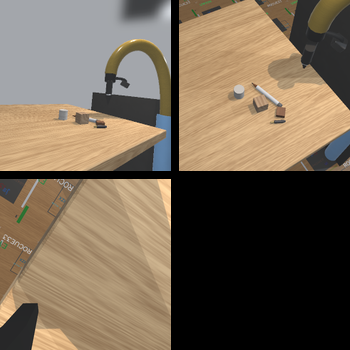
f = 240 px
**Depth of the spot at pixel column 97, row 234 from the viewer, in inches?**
6.3 inches or so.

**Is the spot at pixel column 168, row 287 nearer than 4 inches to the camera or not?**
No

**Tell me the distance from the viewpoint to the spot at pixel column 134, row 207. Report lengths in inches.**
About 6.0 inches.

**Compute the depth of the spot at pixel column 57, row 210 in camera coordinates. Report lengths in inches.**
Roughly 41.6 inches from the viewpoint.

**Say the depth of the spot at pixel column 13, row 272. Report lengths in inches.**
Approximately 46.4 inches.

